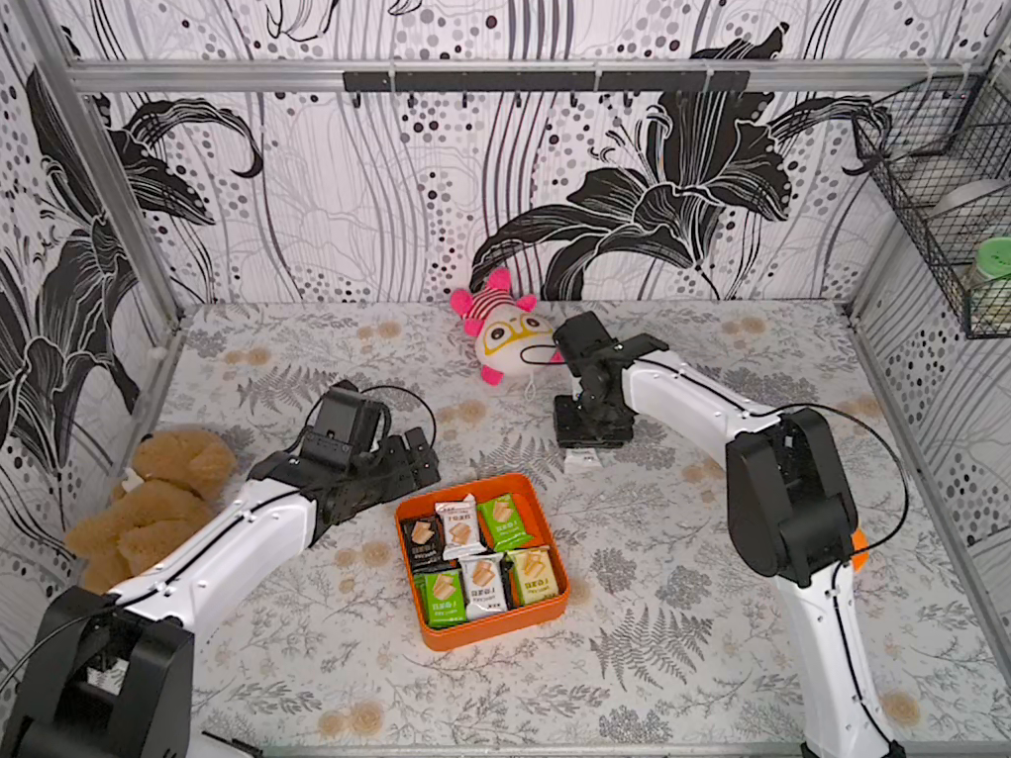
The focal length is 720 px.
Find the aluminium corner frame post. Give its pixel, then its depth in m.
(92, 143), 0.995 m
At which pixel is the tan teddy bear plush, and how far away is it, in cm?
(177, 471), 93.0 cm
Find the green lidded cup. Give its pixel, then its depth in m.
(1005, 275), 0.732 m
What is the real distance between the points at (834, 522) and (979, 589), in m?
0.53
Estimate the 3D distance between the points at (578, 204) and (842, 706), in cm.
75.4
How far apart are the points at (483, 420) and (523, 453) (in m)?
0.08
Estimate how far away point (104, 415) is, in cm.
107.5
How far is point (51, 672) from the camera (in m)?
0.44
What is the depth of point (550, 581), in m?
0.90
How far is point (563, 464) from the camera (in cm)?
101.9
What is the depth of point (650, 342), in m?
0.80
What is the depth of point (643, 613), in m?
0.90
